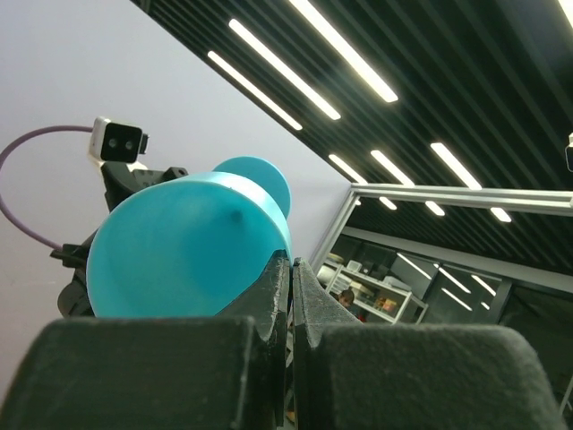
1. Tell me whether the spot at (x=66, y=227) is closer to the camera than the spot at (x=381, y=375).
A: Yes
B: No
B
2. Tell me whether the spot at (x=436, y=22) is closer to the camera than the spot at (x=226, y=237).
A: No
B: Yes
A
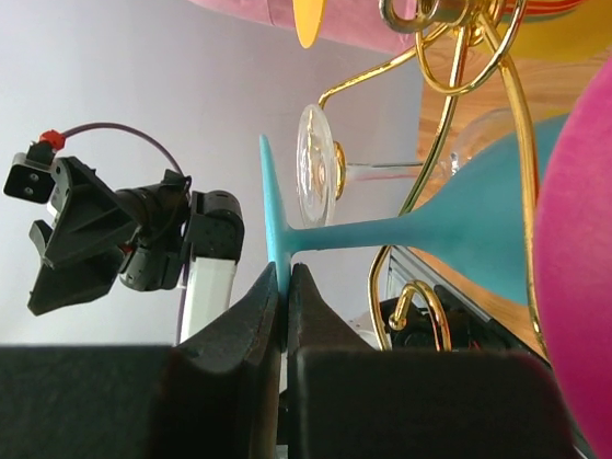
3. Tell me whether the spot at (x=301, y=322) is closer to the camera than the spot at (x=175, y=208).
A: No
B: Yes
B
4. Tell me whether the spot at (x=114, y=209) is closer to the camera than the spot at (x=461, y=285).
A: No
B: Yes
B
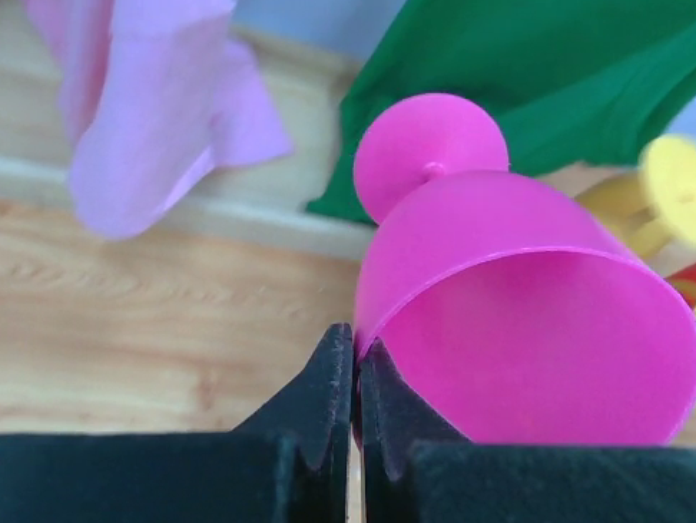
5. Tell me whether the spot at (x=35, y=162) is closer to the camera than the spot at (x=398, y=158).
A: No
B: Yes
A
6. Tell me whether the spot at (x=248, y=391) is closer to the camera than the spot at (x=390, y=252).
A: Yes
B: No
B
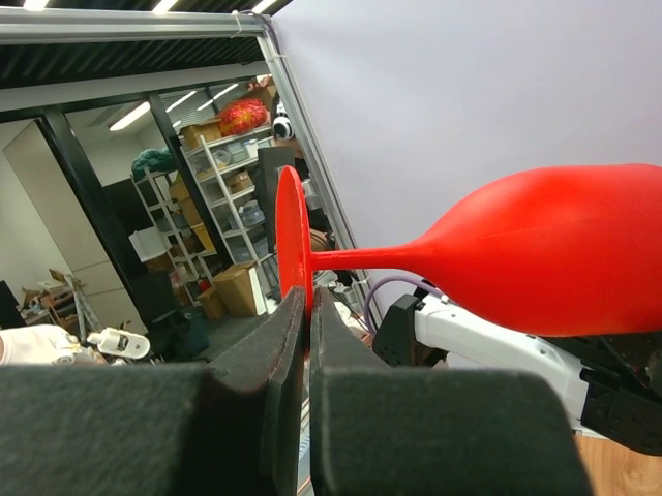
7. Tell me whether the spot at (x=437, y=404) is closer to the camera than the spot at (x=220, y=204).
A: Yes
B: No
A
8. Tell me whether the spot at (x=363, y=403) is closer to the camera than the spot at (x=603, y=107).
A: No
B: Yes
B
